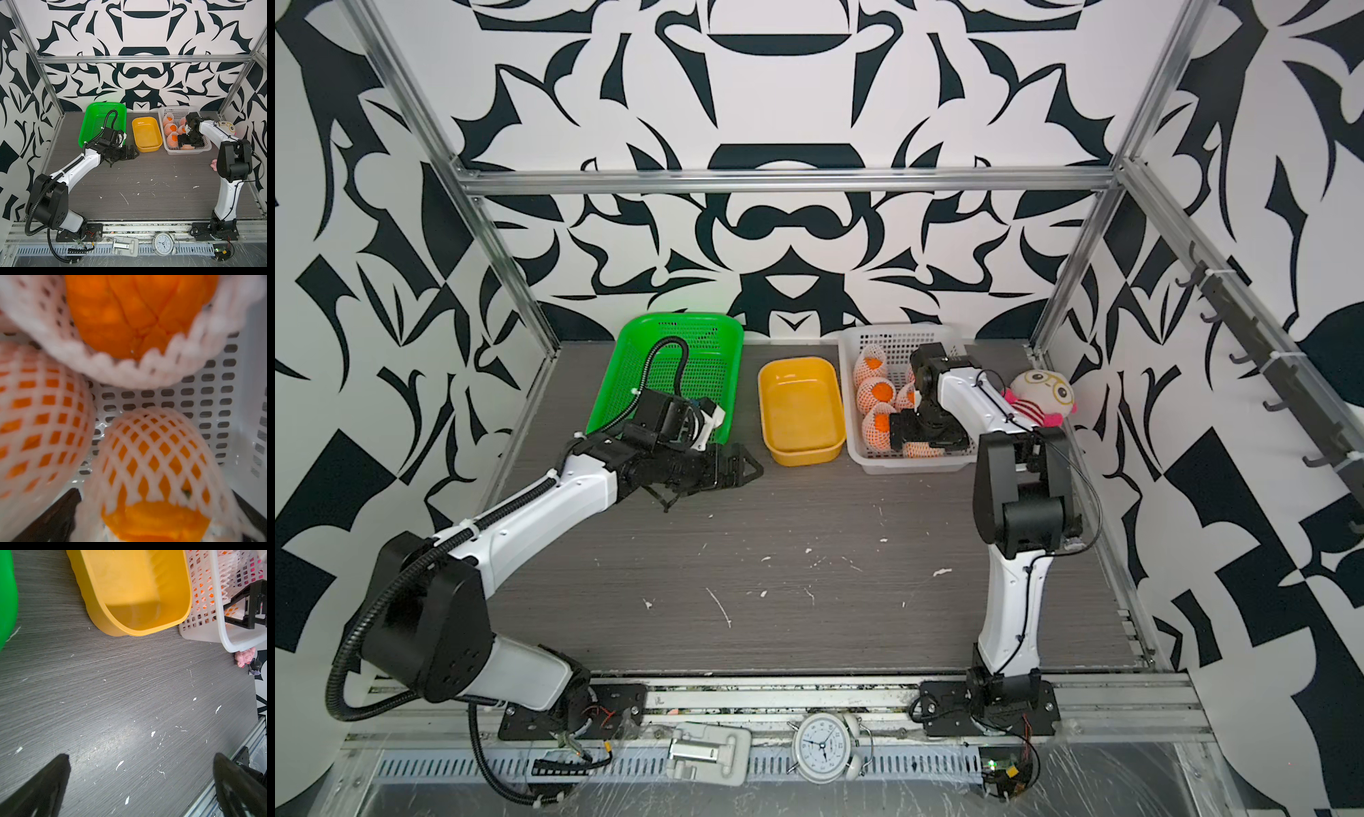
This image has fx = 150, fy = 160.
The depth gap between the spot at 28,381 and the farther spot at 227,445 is 4.8 cm.
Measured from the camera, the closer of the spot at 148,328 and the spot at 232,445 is the spot at 148,328.
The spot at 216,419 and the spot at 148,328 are 9.3 cm apart.
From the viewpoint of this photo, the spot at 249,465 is 11.8 cm away.
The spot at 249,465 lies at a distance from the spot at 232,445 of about 2.1 cm.
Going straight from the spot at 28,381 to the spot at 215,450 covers 13.8 cm.
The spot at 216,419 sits 11.8 cm from the camera.
